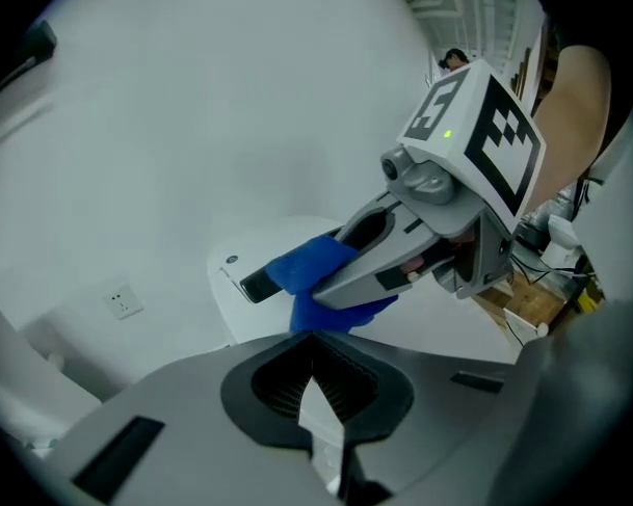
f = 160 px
**Question:** How far is pixel (x=337, y=267) from me, looking through this camera? [mm] Leave out the unit.
**Answer:** 122

**Question:** Which of these two is further from the camera: pixel (x=215, y=148), pixel (x=326, y=305)?
**Answer:** pixel (x=215, y=148)

**Question:** How much distance separates the camera from pixel (x=394, y=231)? [mm] Leave out the unit.
**Answer:** 99

**Question:** How far from the camera would you say pixel (x=418, y=182) is? [mm] Leave out the unit.
**Answer:** 83

**Question:** From where this photo was taken, how far away is pixel (x=362, y=278)? [mm] Leave out the unit.
**Answer:** 99

**Question:** Along the viewing direction, how far away is pixel (x=281, y=340)? [mm] Leave out the unit.
**Answer:** 88

